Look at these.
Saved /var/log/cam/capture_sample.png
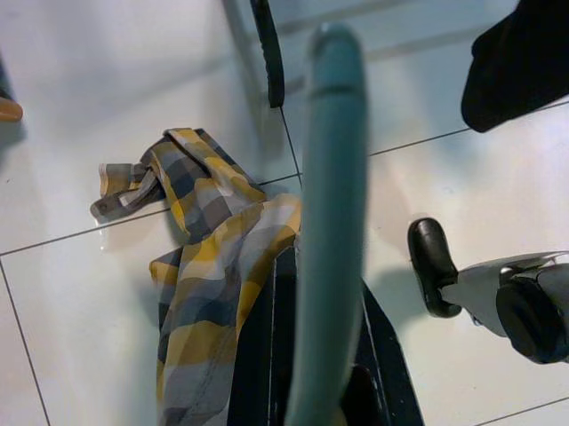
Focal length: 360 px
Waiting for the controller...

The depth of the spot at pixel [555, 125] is 70.3 cm.
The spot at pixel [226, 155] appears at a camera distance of 55.9 cm.
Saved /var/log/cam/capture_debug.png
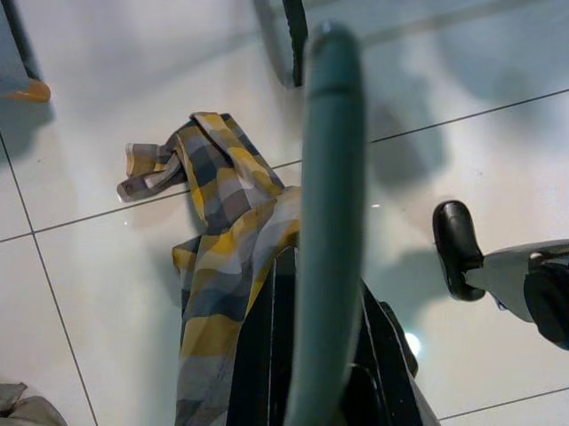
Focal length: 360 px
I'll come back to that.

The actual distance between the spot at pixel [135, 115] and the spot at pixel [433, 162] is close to 55.5 cm.
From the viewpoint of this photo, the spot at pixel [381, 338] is 7.5 cm away.
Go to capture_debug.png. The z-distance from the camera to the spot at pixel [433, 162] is 66.2 cm.
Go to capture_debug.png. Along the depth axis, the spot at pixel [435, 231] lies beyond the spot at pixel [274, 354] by 59.7 cm.
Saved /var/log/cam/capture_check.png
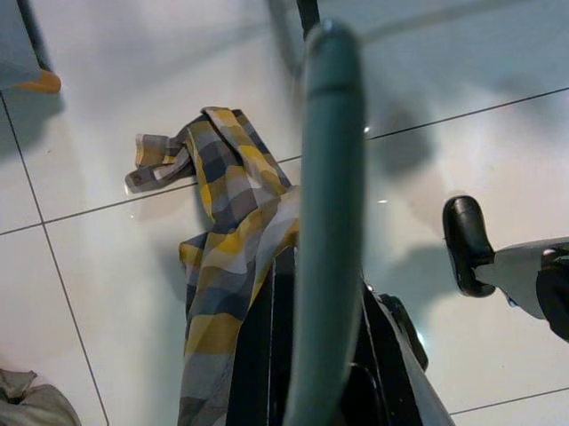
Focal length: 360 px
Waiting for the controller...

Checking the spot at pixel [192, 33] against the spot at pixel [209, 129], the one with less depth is the spot at pixel [209, 129].
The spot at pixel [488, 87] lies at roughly 64.4 cm from the camera.
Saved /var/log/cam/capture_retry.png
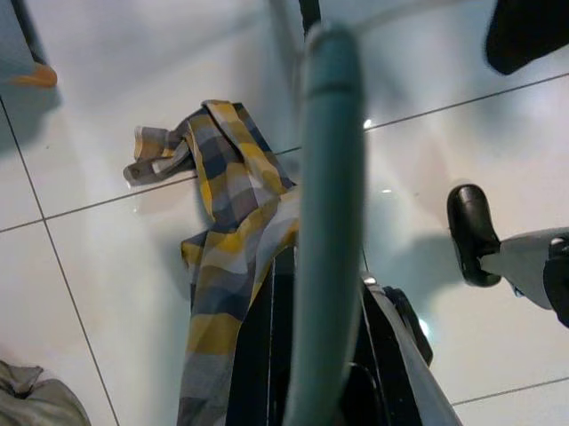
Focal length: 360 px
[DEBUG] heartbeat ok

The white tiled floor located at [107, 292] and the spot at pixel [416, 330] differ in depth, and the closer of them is the spot at pixel [416, 330].
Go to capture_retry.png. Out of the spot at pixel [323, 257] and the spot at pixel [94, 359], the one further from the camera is the spot at pixel [94, 359].
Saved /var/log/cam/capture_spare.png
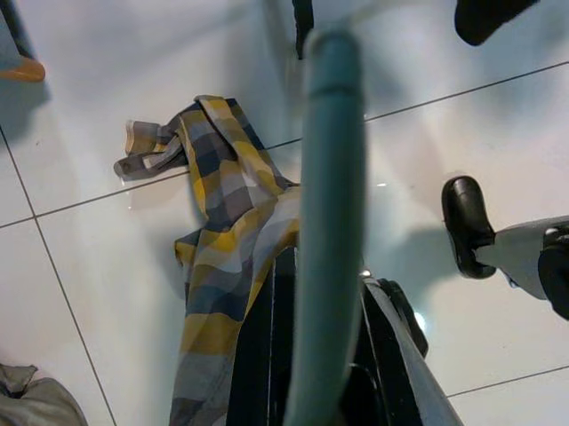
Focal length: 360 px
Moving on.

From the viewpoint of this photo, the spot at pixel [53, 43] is 62.6 cm away.
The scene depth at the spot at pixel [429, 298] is 67.5 cm.
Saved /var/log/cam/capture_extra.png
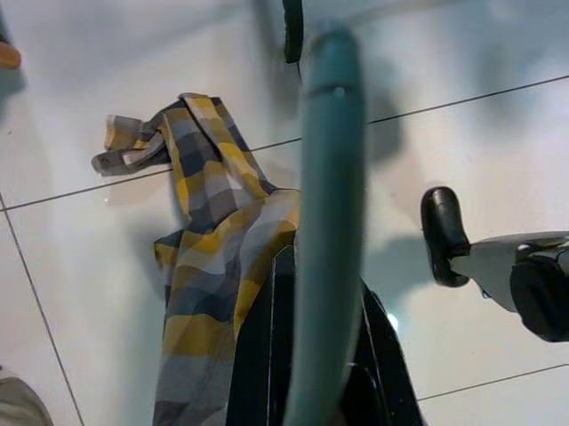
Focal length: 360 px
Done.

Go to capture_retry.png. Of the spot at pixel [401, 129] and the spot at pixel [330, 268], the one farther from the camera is the spot at pixel [401, 129].
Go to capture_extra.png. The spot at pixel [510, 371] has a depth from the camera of 72.0 cm.
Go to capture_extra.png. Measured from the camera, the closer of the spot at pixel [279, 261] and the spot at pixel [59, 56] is the spot at pixel [279, 261].
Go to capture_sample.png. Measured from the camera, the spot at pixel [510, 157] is 69.5 cm away.
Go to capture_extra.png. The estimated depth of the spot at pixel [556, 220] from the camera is 68.2 cm.
